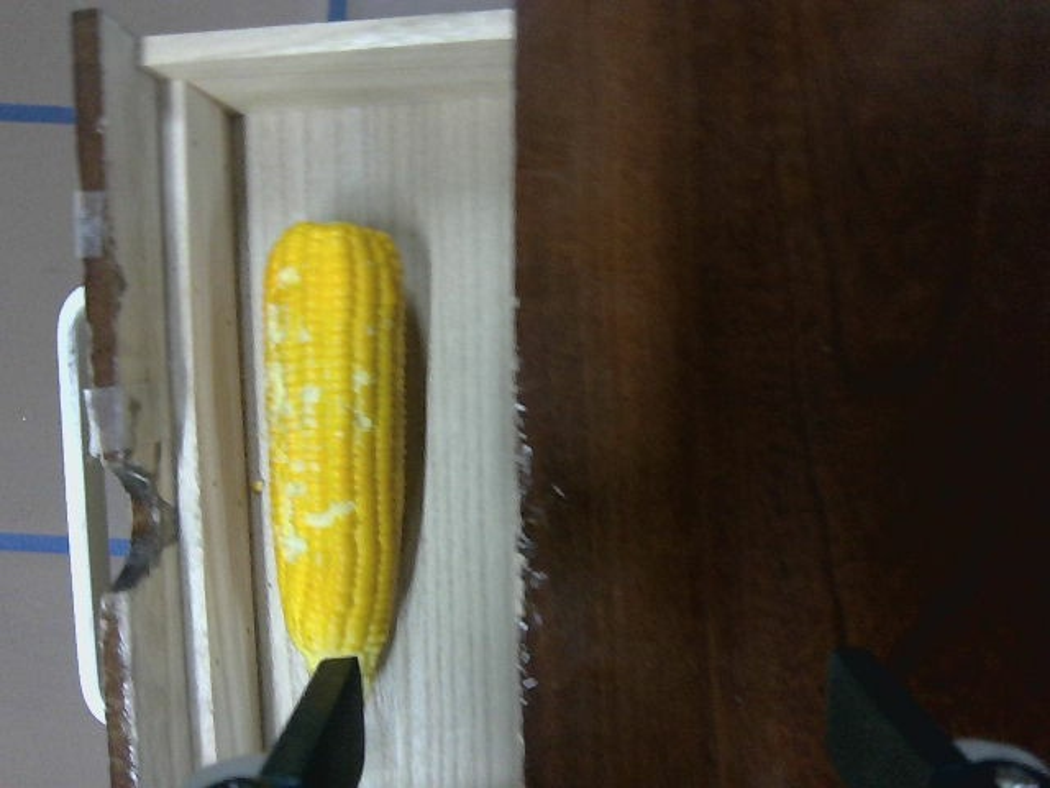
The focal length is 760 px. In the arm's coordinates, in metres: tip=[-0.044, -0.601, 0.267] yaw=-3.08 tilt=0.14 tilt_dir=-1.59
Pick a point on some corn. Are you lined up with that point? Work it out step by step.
Corn: at (333, 304)
Going straight down, the gripper lands at: (573, 606)
Gap right in the image ≈ -0.078 m
Gap up in the image ≈ 0.093 m
Image right, in the arm's axes = (cos(yaw), sin(yaw)) = (cos(-3.08), sin(-3.08)) = (-0.998, -0.062)
Image up, in the arm's axes = (-sin(yaw), cos(yaw)) = (0.062, -0.998)
Move = gap right · image right + gap up · image up = -0.078 · (-0.998, -0.062) + 0.093 · (0.062, -0.998) = (0.084, -0.088) m
Goal = tip + move = (-0.044, -0.601) + (0.084, -0.088) = (0.040, -0.689) m
Length of the move = √(0.084² + (-0.088)²) = 0.122 m
Lined up (within 0.02 m)? 0.122 ≥ 0.02, so no
